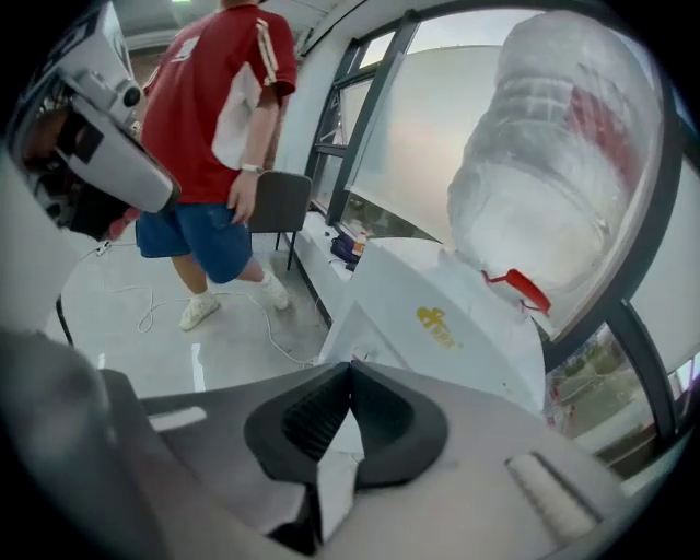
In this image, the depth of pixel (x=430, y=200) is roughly 789 mm.
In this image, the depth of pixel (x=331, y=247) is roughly 1123 mm.
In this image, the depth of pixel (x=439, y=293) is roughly 151 mm.
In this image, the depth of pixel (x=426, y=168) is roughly 770 mm.
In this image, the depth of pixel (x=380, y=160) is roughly 1023 mm.
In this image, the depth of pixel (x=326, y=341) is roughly 378 mm.
